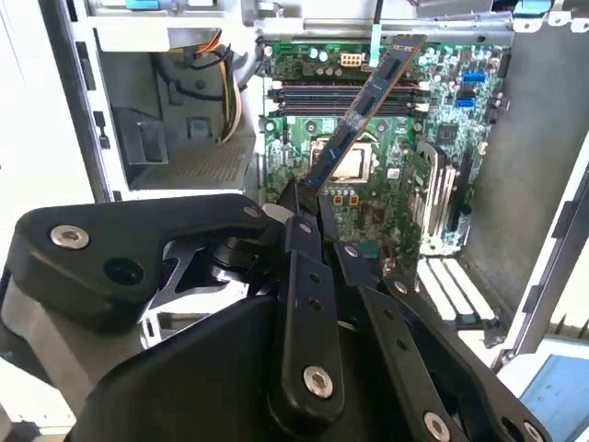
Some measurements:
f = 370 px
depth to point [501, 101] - 14.6 inches
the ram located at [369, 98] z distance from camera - 6.3 inches
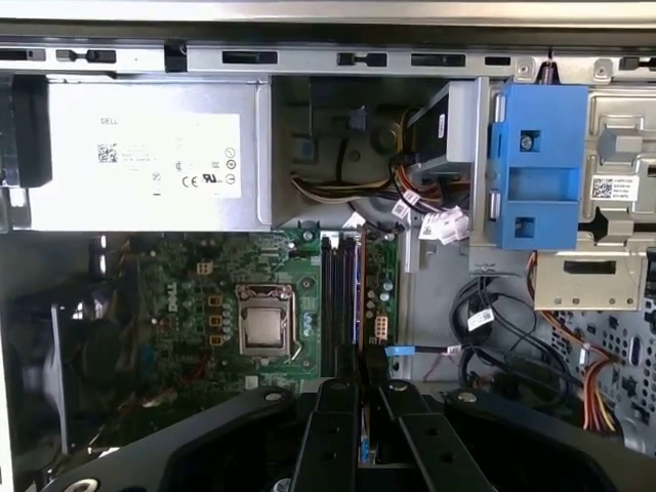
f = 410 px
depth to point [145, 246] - 13.9 inches
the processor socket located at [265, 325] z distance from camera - 14.4 inches
